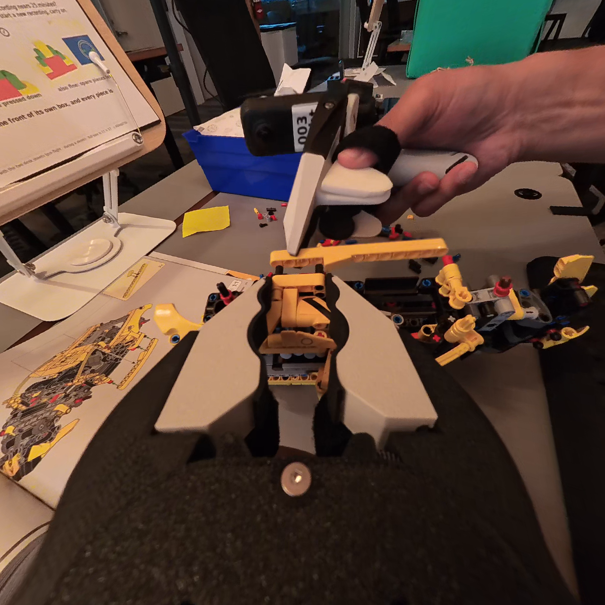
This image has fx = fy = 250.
Given the surface at [503, 4] and the surface at [296, 203], return the one closer to the camera. The surface at [296, 203].
Given the surface at [87, 313] and the surface at [602, 61], return the one closer to the camera. The surface at [602, 61].
Given the surface at [584, 156] and the surface at [410, 246], return the one closer to the camera. The surface at [410, 246].
camera to the surface at [54, 260] distance pls Approximately 389 millimetres.
